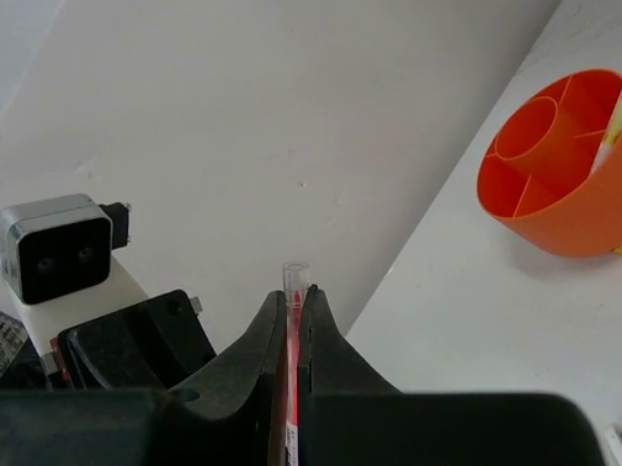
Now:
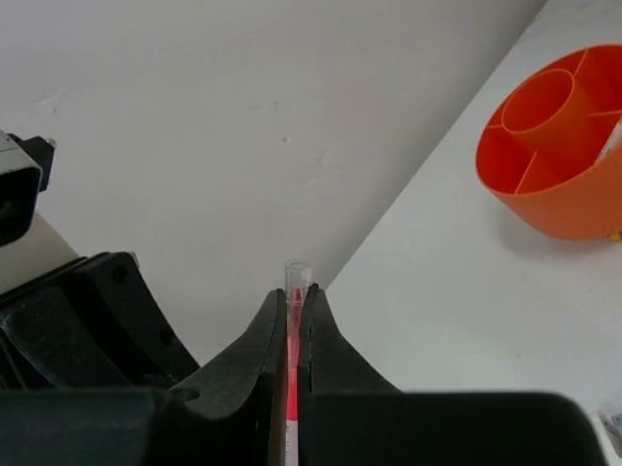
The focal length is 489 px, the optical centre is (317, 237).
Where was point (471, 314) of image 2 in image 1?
[489, 339]
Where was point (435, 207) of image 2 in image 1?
[450, 237]
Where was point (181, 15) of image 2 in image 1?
[198, 80]
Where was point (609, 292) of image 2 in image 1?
[618, 306]
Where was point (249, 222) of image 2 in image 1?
[273, 265]
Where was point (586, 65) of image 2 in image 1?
[571, 91]
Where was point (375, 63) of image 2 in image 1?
[380, 106]
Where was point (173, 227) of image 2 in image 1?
[201, 275]
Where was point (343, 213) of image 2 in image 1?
[363, 250]
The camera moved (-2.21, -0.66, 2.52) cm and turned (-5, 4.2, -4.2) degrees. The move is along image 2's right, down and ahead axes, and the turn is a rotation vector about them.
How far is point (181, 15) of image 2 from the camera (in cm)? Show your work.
Match in image 1: (198, 80)
Lens distortion: small
Without the rotation = (198, 80) rotated by (5, -4.2, 4.2) degrees = (169, 17)
Shift in x = 169 − 181 = -12 px
Pixels from centre = 169 − 317 = -148 px
Depth = (focal length × move right − pixels from centre × move ahead) / shift = (489 × (-2.21) − (-148) × 2.52) / (-12) = (-1080.69 − (-372.96)) / (-12) = -707.73 / (-12) = 59.0 cm
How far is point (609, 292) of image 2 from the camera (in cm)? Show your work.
Match in image 1: (618, 306)
Lens distortion: small
Without the rotation = (618, 306) rotated by (5, -4.2, 4.2) degrees = (564, 280)
Shift in x = 564 − 609 = -45 px
Pixels from centre = 564 − 317 = 247 px
Depth = (focal length × move right − pixels from centre × move ahead) / shift = (489 × (-2.21) − 247 × 2.52) / (-45) = (-1080.69 − 622.44) / (-45) = -1703.13 / (-45) = 37.8 cm
